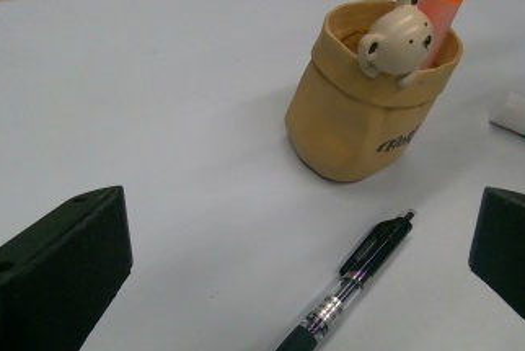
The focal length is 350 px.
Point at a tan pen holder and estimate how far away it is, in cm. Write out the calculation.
Position in the image: (354, 116)
Edges: (308, 66), (423, 120)
Size in the image = √((423 - 308)² + (120 - 66)²) = 127 px
Actual size ≈ 6.9 cm
Distance = focal length · actual size / size in the image = 350 · 6.9 / 127 = 19.0 cm
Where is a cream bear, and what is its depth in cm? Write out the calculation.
Position in the image: (395, 44)
Edges: (370, 27), (427, 57)
Size in the image = √((427 - 370)² + (57 - 27)²) = 64 px
Actual size ≈ 2.6 cm
Distance = focal length · actual size / size in the image = 350 · 2.6 / 64 = 14.2 cm
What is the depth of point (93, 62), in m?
0.26
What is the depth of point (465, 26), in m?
0.37
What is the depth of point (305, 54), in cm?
29.7
